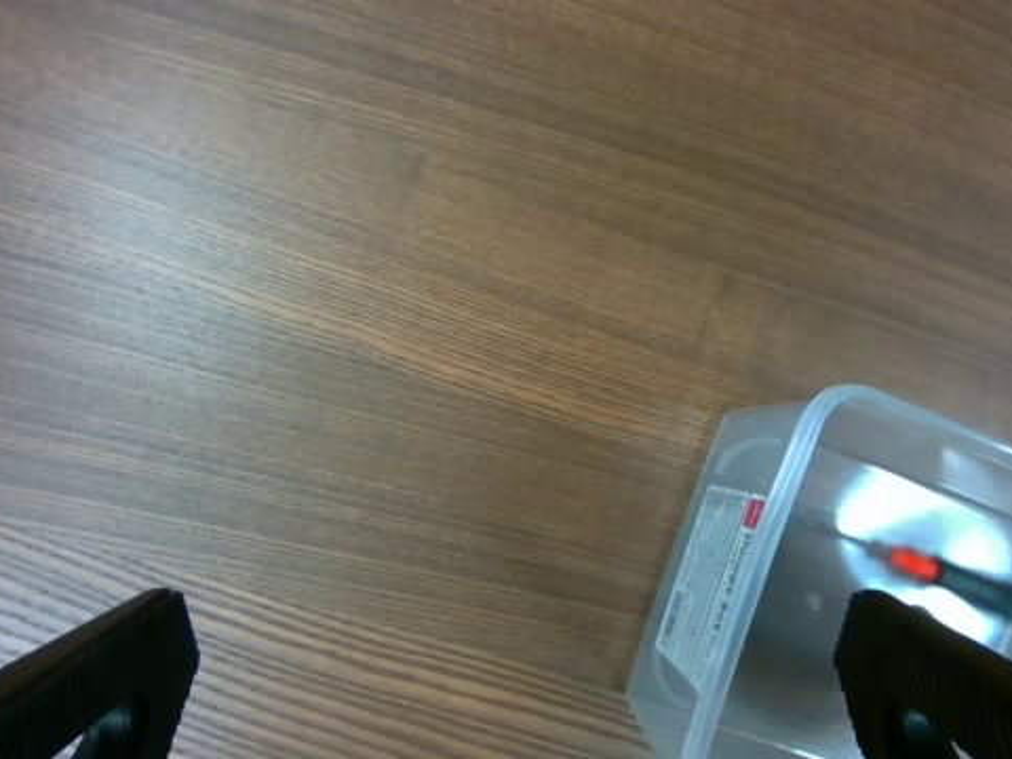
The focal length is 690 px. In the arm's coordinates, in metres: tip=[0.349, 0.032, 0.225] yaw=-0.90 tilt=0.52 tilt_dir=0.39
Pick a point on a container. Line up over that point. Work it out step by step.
Container: pixel (854, 464)
Where the gripper would land: (442, 471)
Gap right in the picture ≈ 0.220 m
Gap up in the picture ≈ 0.002 m
Picture right, in the arm's axes = (cos(yaw), sin(yaw)) = (cos(-0.90), sin(-0.90)) = (0.622, -0.783)
Picture up, in the arm's axes = (-sin(yaw), cos(yaw)) = (0.783, 0.622)
Move = gap right × picture right + gap up × picture up = 0.220 × (0.622, -0.783) + 0.002 × (0.783, 0.622) = (0.138, -0.171) m
Goal = tip + move = (0.349, 0.032) + (0.138, -0.171) = (0.487, -0.139) m
Length of the move = √(0.138² + (-0.171)²) = 0.220 m
Lined up to begin with (within 0.02 m)? 0.220 ≥ 0.02, so no
